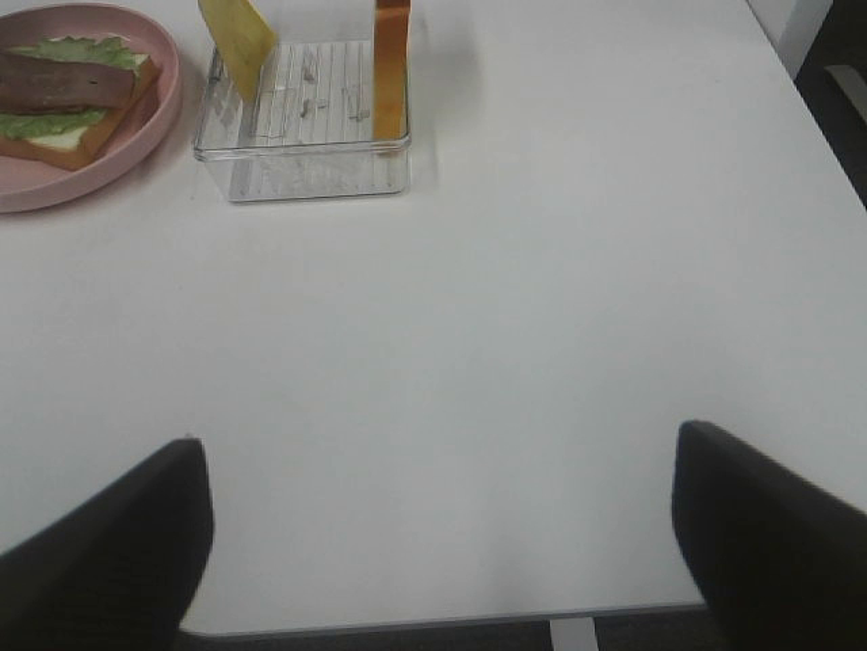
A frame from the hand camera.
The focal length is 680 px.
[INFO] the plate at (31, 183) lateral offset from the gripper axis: 25.7 cm to the left.
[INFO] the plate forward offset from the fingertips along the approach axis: 35.3 cm.
